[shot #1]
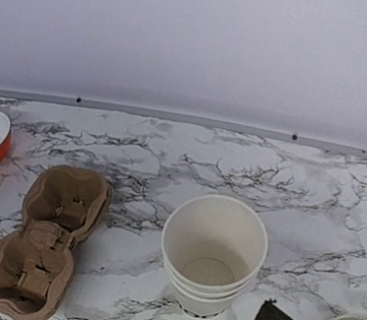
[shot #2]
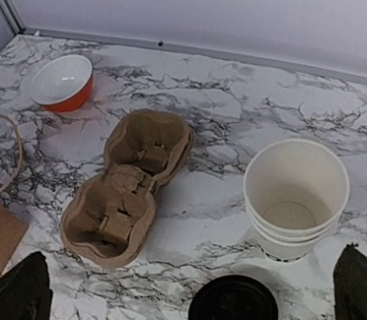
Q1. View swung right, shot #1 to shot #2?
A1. no

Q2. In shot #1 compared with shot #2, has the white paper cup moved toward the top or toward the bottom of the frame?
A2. toward the bottom

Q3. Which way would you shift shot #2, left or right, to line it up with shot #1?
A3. left

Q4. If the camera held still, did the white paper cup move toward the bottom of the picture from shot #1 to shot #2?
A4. no

